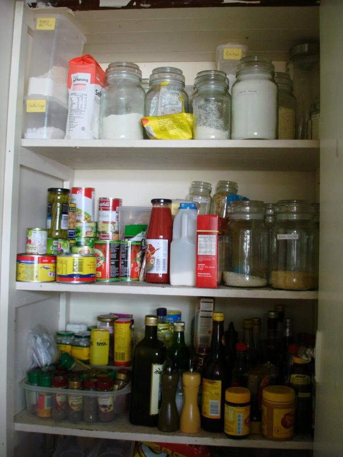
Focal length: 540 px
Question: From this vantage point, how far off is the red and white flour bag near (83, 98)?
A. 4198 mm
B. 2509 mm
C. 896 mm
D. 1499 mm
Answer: D

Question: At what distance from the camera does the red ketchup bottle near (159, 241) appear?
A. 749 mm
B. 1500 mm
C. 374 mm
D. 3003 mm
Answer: B

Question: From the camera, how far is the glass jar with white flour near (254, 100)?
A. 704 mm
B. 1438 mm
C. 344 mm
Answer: B

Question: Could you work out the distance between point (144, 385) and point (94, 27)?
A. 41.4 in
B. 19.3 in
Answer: A

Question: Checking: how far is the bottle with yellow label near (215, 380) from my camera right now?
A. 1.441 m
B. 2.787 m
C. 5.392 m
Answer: A

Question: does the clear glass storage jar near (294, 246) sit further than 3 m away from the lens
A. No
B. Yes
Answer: A

